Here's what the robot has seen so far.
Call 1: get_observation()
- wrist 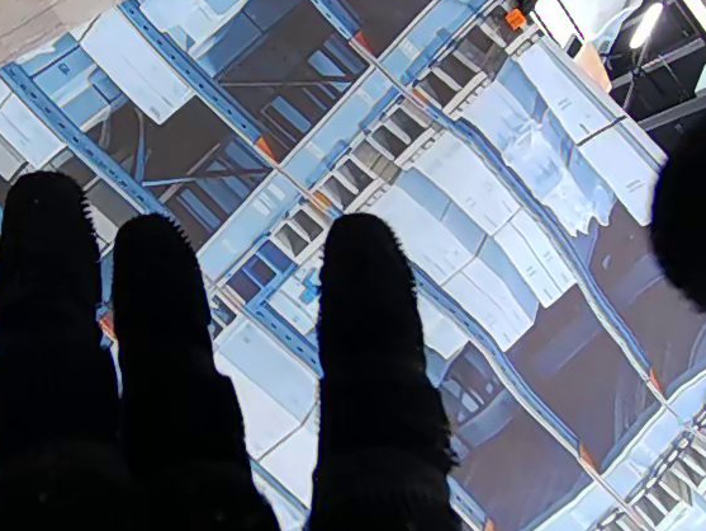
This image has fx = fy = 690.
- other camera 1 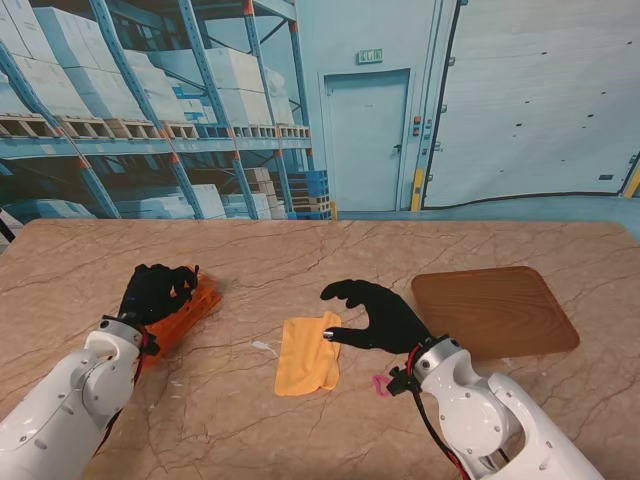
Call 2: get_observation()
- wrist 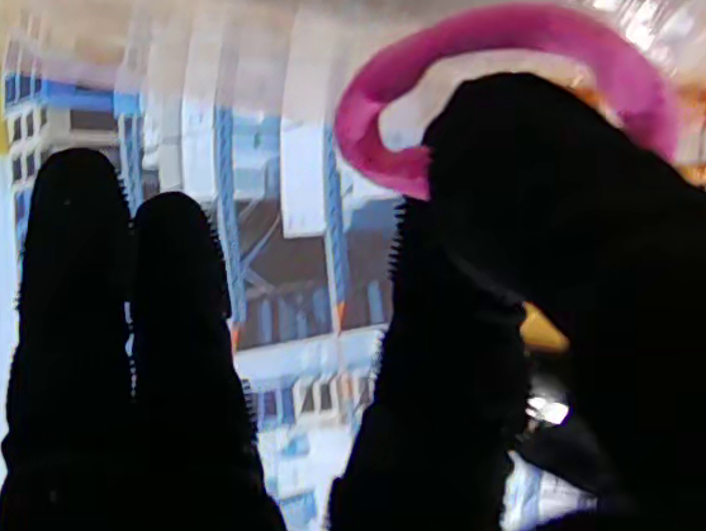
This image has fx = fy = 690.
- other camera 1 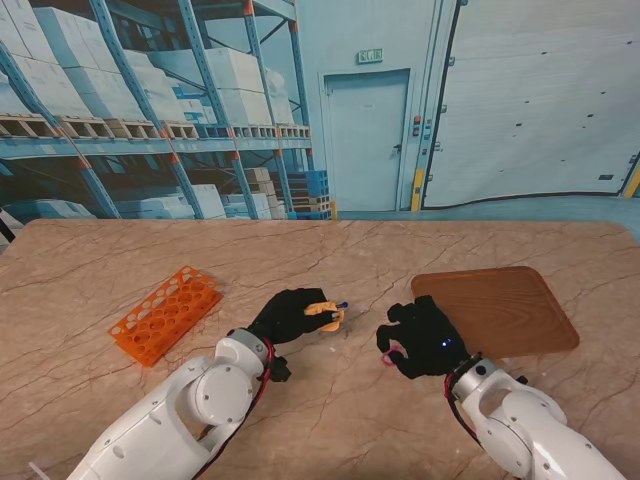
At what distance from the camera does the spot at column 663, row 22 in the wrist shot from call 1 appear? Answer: 500.9 centimeters.
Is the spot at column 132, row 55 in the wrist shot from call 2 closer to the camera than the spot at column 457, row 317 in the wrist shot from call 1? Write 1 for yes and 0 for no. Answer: 1
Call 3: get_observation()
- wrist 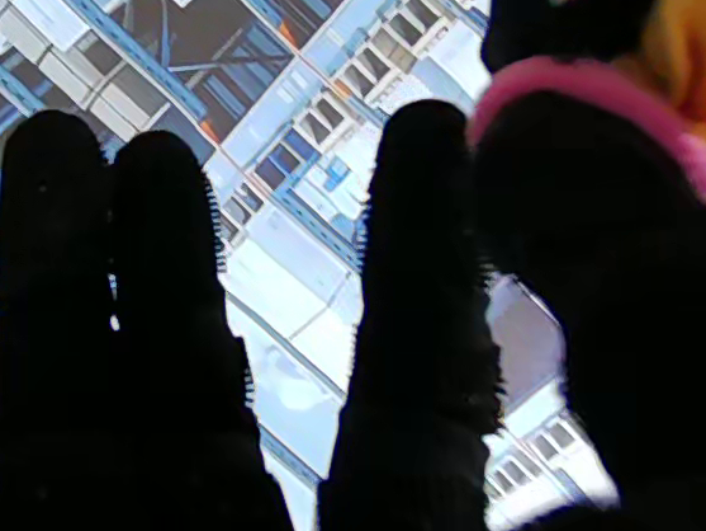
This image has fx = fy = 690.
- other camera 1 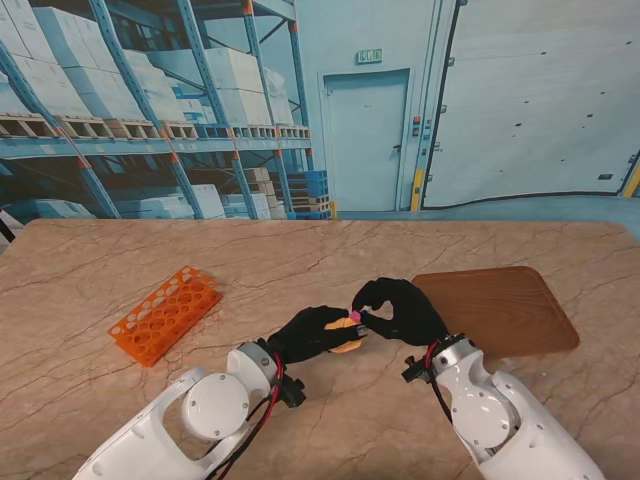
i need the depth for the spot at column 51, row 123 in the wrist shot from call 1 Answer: 53.1 centimeters.
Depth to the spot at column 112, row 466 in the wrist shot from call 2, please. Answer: 9.3 centimeters.
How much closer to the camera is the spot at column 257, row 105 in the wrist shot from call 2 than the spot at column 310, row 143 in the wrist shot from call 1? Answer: 11.6 centimeters.
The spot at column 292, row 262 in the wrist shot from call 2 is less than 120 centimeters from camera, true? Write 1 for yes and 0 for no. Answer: 1
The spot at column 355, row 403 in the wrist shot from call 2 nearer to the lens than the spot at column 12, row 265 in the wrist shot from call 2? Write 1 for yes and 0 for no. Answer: 0
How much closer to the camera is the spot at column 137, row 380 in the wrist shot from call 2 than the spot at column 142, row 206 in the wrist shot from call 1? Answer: 44.8 centimeters.
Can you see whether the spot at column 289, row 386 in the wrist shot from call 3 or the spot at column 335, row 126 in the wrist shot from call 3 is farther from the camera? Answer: The spot at column 335, row 126 in the wrist shot from call 3.
